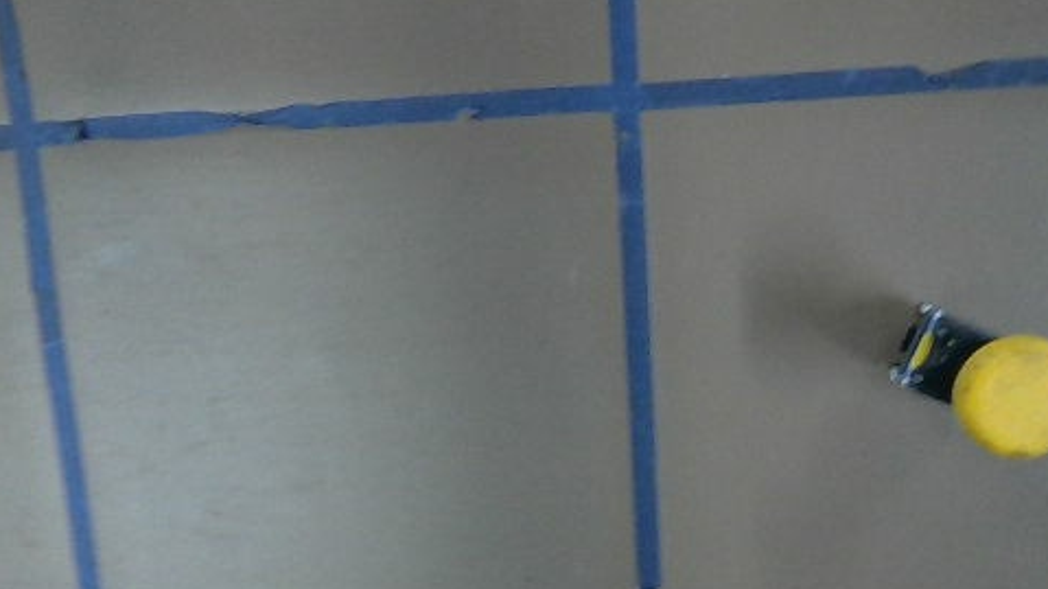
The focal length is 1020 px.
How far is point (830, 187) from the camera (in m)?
0.381
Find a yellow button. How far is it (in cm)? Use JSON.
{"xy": [1018, 390], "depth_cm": 31.5}
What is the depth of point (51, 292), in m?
0.417
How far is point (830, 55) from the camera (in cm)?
37.2
